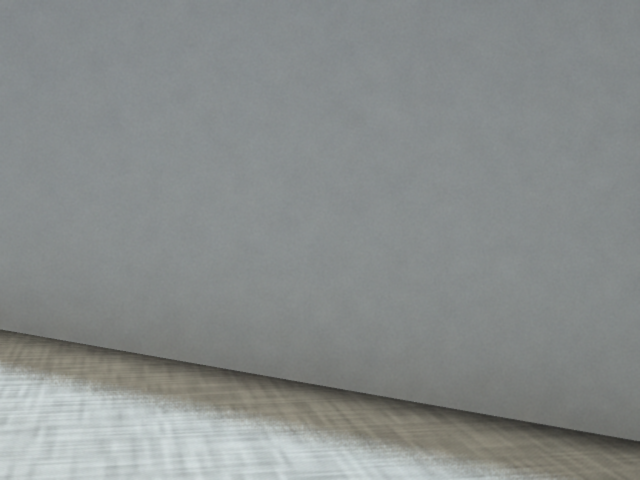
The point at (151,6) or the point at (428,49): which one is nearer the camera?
The point at (428,49)
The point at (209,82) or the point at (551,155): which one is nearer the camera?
The point at (551,155)
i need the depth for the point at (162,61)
About 198mm
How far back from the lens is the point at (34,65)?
About 222mm
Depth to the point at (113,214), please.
About 209mm
